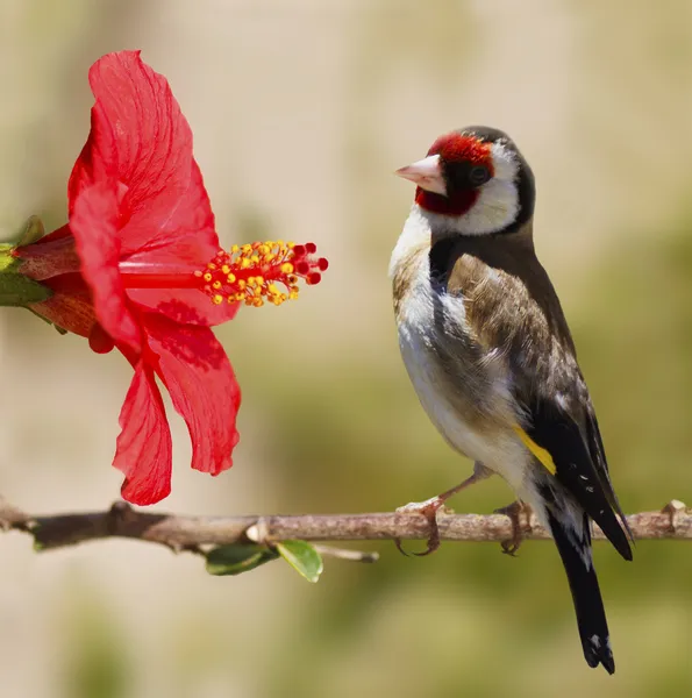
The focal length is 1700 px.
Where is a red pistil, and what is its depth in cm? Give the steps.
Position in the image: (239, 272)
Opposite edges: (122, 282), (327, 265)
Size in the image = √((327 - 122)² + (282 - 265)²) = 206 px
Actual size ≈ 4.7 cm
Distance = focal length · actual size / size in the image = 1700 · 4.7 / 206 = 38.8 cm
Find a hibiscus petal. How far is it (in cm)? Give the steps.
Position in the image: (148, 163)
Opposite edges: (108, 54), (194, 265)
Size in the image = √((194 - 108)² + (265 - 54)²) = 228 px
Actual size ≈ 5.2 cm
Distance = focal length · actual size / size in the image = 1700 · 5.2 / 228 = 38.8 cm
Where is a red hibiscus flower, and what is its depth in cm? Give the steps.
Position in the image: (154, 275)
Opposite edges: (119, 55), (192, 467)
Size in the image = √((192 - 119)² + (467 - 55)²) = 418 px
Actual size ≈ 9.5 cm
Distance = focal length · actual size / size in the image = 1700 · 9.5 / 418 = 38.6 cm
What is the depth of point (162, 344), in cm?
39.4
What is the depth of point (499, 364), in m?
0.528
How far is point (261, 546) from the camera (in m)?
0.406
